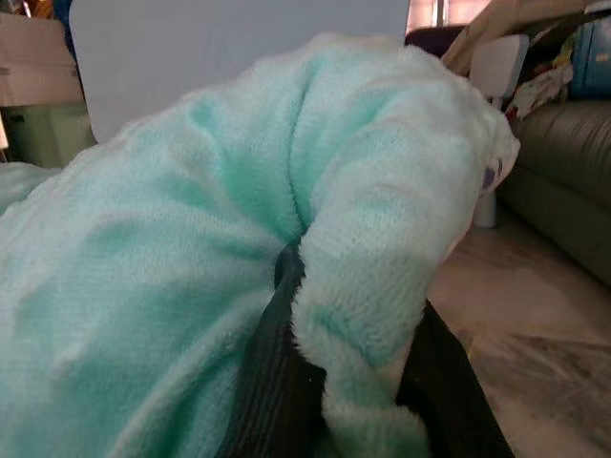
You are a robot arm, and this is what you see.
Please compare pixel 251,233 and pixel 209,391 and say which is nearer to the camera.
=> Pixel 209,391 is nearer.
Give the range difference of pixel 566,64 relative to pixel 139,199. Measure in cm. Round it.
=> 111 cm behind.
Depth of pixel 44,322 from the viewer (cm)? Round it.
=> 7 cm.
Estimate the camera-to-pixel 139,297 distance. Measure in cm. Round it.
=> Roughly 7 cm.
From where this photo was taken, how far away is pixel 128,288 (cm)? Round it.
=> Roughly 7 cm.
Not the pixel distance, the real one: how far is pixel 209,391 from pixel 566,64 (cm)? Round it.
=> 149 cm
